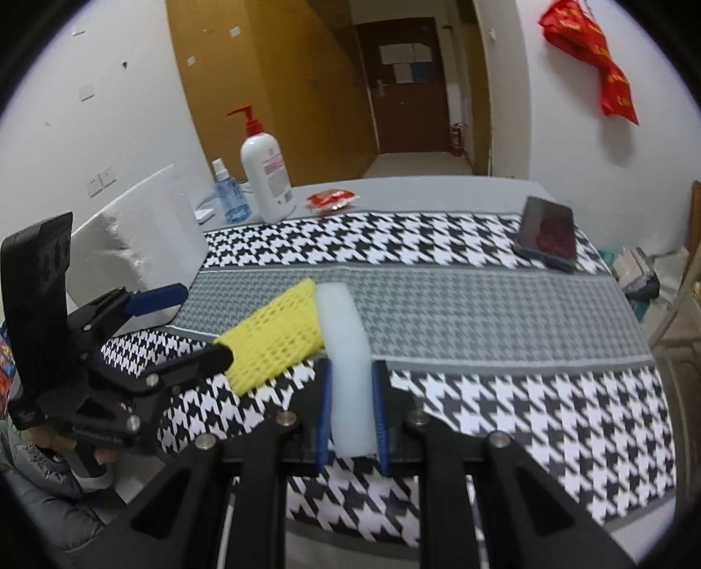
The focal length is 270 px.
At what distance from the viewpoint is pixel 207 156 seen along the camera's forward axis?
1412 millimetres

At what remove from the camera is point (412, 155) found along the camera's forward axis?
127.92 inches

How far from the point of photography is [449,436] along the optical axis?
6.9 cm

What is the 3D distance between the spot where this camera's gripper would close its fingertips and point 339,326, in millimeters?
25

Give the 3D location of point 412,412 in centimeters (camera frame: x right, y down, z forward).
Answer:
(2.0, 3.8, 8.1)

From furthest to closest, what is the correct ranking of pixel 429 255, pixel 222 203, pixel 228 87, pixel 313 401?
pixel 228 87 → pixel 222 203 → pixel 429 255 → pixel 313 401

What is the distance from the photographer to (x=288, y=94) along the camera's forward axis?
1.26 m

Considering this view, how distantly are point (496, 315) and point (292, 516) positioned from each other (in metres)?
0.21

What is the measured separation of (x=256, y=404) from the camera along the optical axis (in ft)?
0.60

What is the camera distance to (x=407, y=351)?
7.63 inches

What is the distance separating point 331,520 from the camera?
0.11 meters

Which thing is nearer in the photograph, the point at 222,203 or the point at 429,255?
the point at 429,255

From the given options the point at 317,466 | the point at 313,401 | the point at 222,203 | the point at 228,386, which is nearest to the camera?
the point at 317,466

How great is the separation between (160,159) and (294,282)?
150.9cm

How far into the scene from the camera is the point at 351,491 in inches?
4.99

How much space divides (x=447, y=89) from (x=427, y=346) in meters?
3.83

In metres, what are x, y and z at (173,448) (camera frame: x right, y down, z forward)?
(-0.144, 0.122, 0.156)

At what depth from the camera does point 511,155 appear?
1.16 m

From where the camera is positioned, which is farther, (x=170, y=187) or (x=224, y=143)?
(x=224, y=143)

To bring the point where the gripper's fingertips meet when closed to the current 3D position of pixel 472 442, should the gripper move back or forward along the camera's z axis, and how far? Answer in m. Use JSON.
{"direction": "back", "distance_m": 0.061}

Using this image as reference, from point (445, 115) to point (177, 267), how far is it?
3806 mm

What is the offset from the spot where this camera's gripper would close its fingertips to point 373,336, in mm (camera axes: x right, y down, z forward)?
(17, -6, 81)

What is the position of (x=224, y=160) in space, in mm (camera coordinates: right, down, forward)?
(-816, -880, 1423)

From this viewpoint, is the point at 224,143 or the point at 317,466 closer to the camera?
the point at 317,466

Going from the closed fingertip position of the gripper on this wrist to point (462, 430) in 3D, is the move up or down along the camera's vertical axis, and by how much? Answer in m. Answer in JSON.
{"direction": "down", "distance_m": 0.045}

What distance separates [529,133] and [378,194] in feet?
3.38

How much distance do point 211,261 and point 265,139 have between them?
0.20 metres
